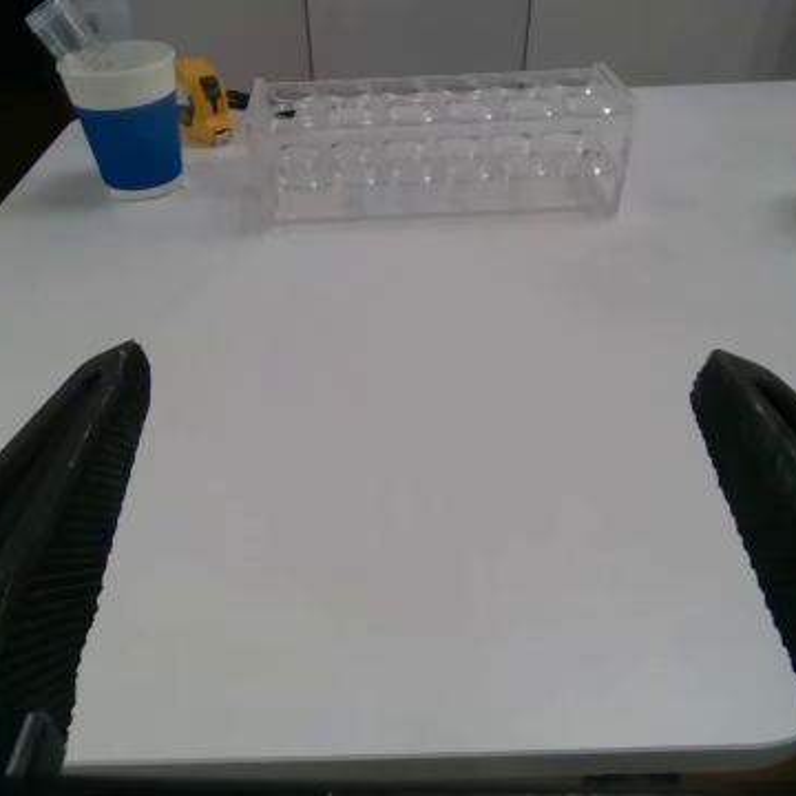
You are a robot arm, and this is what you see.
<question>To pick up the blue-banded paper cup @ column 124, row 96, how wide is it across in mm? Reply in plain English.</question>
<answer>In reality, the blue-banded paper cup @ column 124, row 96 is 63 millimetres wide.</answer>
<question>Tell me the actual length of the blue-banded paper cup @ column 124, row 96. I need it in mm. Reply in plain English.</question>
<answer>Lengthwise, the blue-banded paper cup @ column 124, row 96 comes in at around 107 millimetres.</answer>
